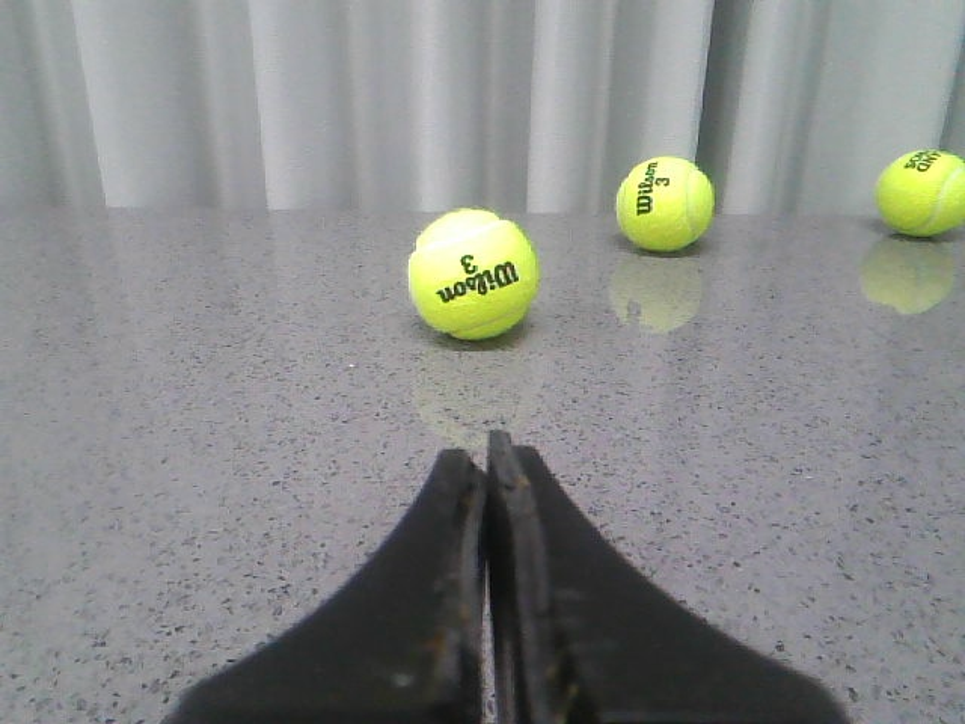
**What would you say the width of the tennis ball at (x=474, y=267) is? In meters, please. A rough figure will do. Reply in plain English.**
My estimate is 0.07 metres.

